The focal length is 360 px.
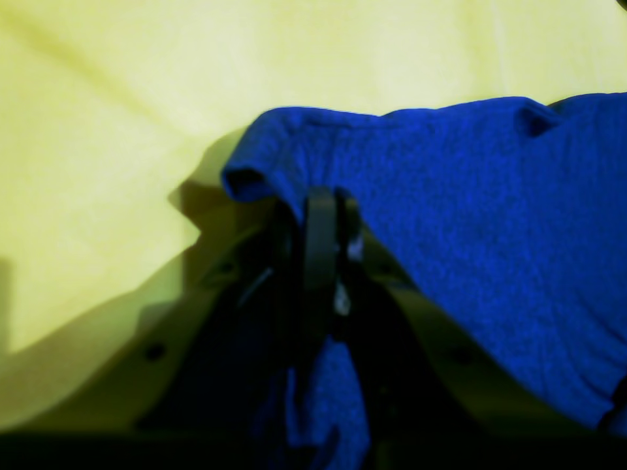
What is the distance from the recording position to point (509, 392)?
0.057 metres

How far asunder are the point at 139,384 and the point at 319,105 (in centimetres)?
12.5

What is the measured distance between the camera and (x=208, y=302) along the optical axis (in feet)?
0.249

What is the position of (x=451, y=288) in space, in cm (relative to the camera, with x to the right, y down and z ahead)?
(7.0, 2.7, 17.8)

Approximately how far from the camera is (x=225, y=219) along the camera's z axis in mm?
128

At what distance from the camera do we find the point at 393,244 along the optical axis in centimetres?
16.0

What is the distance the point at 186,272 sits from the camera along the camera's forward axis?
0.121m

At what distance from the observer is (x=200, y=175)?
4.89 inches

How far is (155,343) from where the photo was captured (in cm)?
6.5

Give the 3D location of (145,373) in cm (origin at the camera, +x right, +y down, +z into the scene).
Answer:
(-2.8, 2.3, 5.8)

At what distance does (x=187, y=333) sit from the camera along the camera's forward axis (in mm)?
67

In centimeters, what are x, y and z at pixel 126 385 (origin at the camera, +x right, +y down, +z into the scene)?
(-3.0, 2.4, 5.6)

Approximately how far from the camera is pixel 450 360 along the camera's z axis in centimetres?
6.3

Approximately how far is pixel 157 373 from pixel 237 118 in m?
0.098
